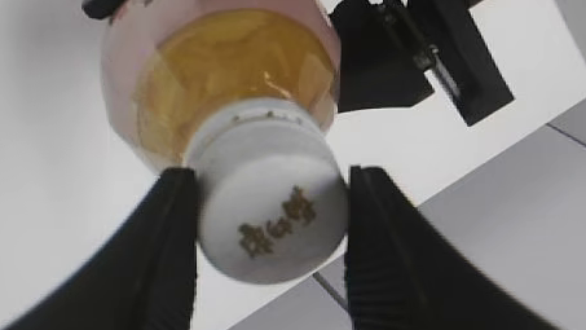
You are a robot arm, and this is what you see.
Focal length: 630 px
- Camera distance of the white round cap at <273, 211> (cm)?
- 11.2 centimeters
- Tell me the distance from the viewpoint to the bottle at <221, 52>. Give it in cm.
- 14.0 centimeters
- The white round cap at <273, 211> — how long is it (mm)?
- 35 millimeters
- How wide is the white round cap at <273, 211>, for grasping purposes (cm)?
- 2.5 centimeters
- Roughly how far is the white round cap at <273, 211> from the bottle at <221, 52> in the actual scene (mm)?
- 43 millimeters
